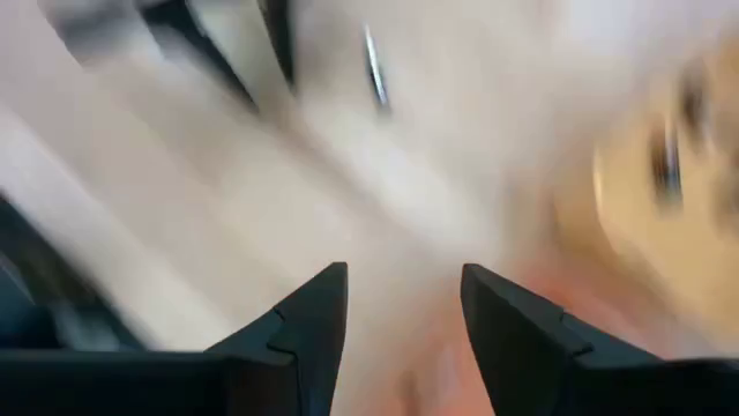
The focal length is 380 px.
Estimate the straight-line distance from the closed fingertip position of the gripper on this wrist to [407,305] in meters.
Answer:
0.161

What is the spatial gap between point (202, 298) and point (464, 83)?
252mm

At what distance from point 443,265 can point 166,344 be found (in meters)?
0.200

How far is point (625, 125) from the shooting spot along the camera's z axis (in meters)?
0.287

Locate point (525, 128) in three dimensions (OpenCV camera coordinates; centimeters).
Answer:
(11.9, -6.2, 28.6)

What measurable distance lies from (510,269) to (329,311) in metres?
0.221

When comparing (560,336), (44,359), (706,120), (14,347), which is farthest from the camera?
(706,120)

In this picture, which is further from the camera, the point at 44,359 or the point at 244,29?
the point at 244,29

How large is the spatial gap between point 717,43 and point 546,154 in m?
0.175

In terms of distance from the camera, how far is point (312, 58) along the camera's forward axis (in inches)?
11.56

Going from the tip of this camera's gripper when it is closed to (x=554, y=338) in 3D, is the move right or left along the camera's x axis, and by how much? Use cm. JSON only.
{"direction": "right", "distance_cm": 2.1}

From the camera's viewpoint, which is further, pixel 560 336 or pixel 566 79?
pixel 566 79

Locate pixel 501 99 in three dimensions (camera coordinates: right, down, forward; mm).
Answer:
(101, -85, 290)

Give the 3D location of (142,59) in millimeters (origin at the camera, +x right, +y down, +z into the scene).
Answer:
(-181, -118, 291)

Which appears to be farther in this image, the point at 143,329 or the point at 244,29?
the point at 244,29

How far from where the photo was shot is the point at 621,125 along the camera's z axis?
287 mm

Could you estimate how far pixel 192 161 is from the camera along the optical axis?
10.93 inches

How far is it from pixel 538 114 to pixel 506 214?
0.084 metres

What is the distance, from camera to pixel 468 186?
0.911 feet

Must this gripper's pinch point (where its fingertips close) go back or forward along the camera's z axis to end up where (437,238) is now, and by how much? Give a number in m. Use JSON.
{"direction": "forward", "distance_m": 0.162}

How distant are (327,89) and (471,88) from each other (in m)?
0.113

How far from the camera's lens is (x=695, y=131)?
0.286 metres

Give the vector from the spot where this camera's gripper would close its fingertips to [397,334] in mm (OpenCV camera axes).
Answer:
(7, 68, 149)

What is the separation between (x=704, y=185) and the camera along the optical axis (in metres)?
0.277

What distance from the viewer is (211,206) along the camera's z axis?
272mm

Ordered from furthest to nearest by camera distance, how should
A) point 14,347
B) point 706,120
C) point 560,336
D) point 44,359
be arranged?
1. point 706,120
2. point 14,347
3. point 560,336
4. point 44,359

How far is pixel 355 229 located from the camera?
0.271 m
